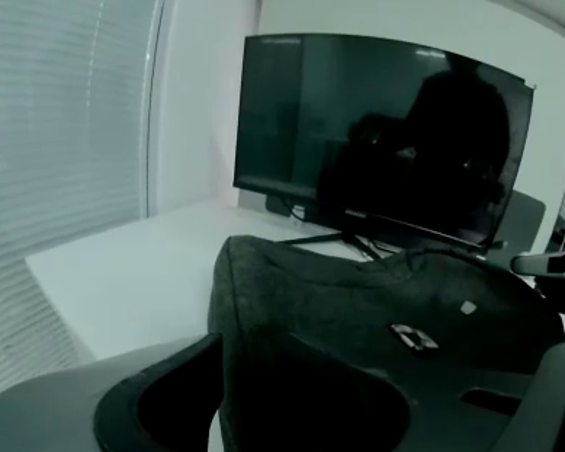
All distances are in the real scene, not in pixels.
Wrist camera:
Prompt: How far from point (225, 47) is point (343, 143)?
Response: 56.3 centimeters

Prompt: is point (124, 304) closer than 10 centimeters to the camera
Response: nope

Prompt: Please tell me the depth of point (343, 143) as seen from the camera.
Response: 43.3 centimeters

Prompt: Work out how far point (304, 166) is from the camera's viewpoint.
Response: 47.5 centimeters

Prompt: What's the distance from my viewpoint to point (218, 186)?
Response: 78.0 centimeters

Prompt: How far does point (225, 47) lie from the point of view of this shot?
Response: 60.9 centimeters

